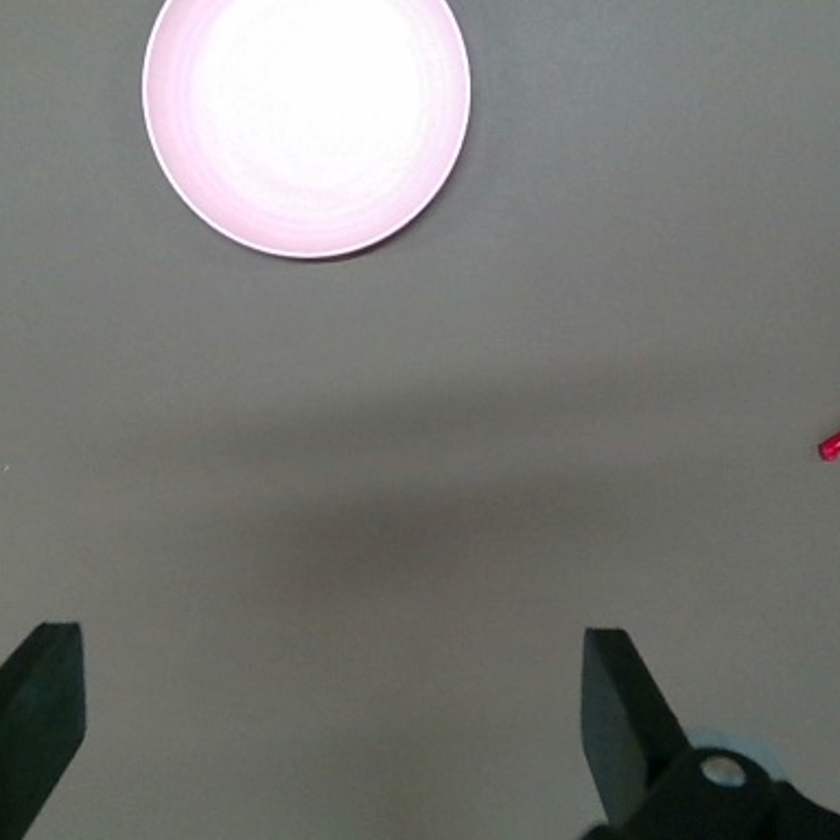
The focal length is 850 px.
- end effector lateral offset to the pink plate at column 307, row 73: 4.1 centimetres to the left.
- the pink plate height off gripper centerline, wrist view: 18.4 centimetres up.
- depth reading for the pink plate: 52.0 centimetres.
